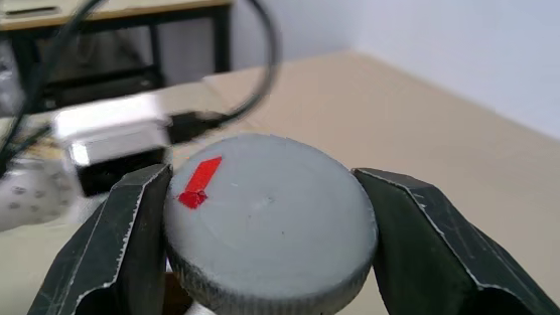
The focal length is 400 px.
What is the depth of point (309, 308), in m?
0.072
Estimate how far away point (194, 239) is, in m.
0.080
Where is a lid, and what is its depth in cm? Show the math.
Position in the image: (269, 242)
Edge pixels: (165, 230), (377, 230)
Size in the image = 377 - 165 = 212 px
True size ~ 4.4 cm
Depth = focal length * true size / size in the image = 400 * 4.4 / 212 = 8.3 cm
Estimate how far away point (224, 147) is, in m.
0.103
